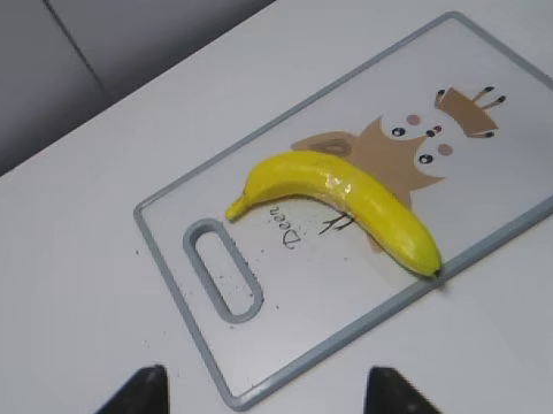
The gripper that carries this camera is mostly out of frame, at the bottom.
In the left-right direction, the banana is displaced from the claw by 5.3 centimetres right.
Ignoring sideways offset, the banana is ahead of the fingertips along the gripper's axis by 35.9 centimetres.
